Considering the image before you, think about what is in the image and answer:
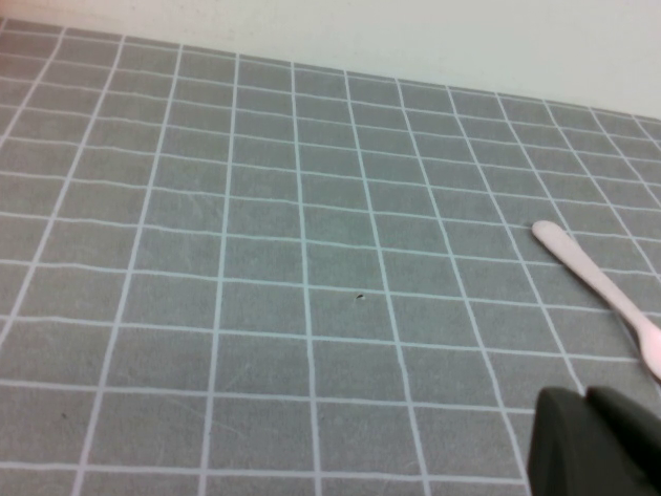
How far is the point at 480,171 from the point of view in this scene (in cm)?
48.9

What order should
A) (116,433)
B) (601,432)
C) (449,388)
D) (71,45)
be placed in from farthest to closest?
(71,45)
(449,388)
(116,433)
(601,432)

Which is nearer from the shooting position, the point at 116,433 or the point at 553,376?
the point at 116,433

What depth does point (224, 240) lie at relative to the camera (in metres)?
0.375

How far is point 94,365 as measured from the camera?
0.969 feet

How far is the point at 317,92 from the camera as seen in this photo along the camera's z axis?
1.736 ft

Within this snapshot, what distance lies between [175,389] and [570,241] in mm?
283

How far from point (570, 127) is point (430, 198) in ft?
0.667

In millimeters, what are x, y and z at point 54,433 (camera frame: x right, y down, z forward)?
(-116, 78, 268)

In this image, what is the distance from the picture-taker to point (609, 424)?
0.098m

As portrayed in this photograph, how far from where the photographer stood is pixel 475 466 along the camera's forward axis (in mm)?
296

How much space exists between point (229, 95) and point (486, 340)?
0.903ft

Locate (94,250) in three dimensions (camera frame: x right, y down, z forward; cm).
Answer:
(-12.9, 0.1, 34.9)

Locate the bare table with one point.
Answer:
(310, 261)

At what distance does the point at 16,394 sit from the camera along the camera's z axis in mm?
277

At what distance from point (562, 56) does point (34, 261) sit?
1.536 feet

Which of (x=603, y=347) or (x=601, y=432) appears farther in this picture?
(x=603, y=347)

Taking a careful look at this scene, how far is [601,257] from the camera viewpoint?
43.8 centimetres
